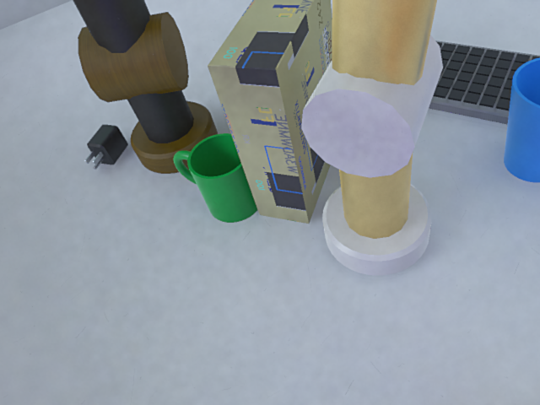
What's the camera depth reading for the plug @ (106, 145)? Use centimetres.
Seen from the camera, the plug @ (106, 145) lies at a depth of 59.1 cm.

What's the camera depth reading for the mug @ (223, 190)? Use centimetres.
Seen from the camera, the mug @ (223, 190) lies at a depth of 46.9 cm.

What's the camera depth reading for the box @ (274, 99)? Use centimetres.
Seen from the camera, the box @ (274, 99) lies at a depth of 36.3 cm.

What's the camera depth reading for point (308, 213)? Use centimetres.
Seen from the camera, point (308, 213) lies at a depth of 48.1 cm.

What's the camera depth reading for point (341, 155)? Use centimetres.
Seen from the camera, point (341, 155) lies at a depth of 33.0 cm.

What's the camera depth reading for point (324, 280)? Use centimetres.
Seen from the camera, point (324, 280) lies at a depth of 44.4 cm.

Camera-to-point (466, 396) range? Use centimetres.
In this image, the depth of point (466, 396) is roughly 35.5 cm.

Please report the distance between the lens and point (536, 168). Use centimetres.
From the viewpoint of this photo, point (536, 168) is 44.8 cm away.

